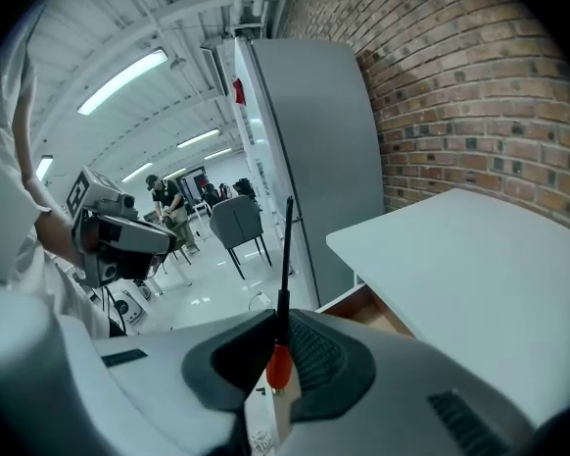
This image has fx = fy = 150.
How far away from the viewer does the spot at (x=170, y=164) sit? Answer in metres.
Looks like 3.417m.
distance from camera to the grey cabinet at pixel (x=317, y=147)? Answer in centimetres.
Estimated at 58.5cm.
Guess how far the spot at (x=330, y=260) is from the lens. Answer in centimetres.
Roughly 78.6cm.
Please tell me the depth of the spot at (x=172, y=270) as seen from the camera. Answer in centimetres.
Around 207.4cm.
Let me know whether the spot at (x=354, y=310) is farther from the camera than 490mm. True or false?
false
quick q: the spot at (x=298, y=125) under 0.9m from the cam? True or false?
true
